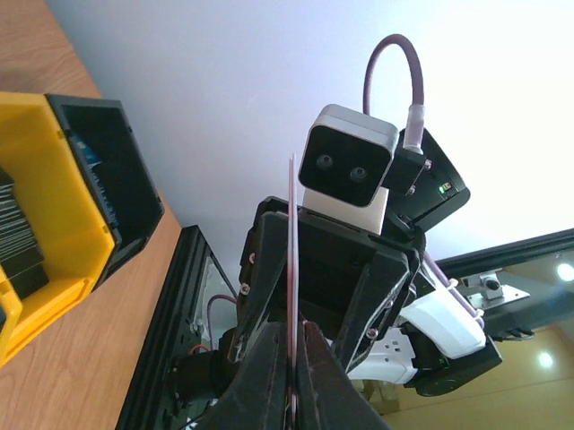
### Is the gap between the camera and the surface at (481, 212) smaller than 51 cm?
Nope.

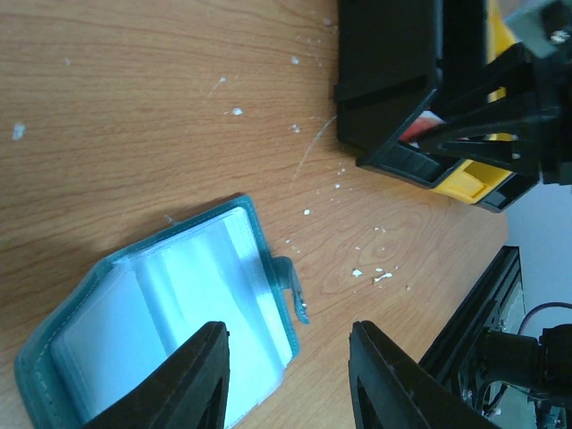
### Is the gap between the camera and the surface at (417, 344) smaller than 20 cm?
Nope.

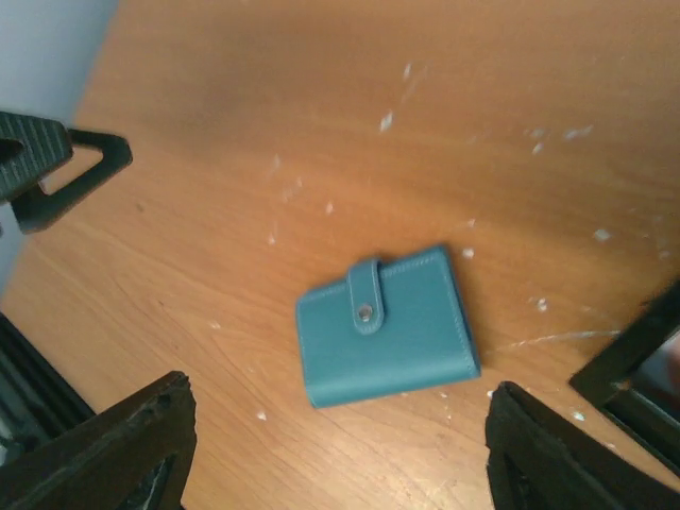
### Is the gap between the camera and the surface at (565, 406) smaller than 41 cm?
Yep.

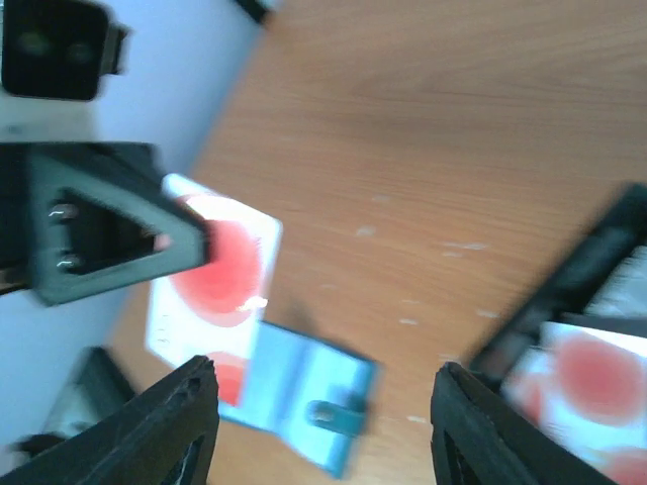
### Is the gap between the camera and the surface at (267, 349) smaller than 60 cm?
Yep.

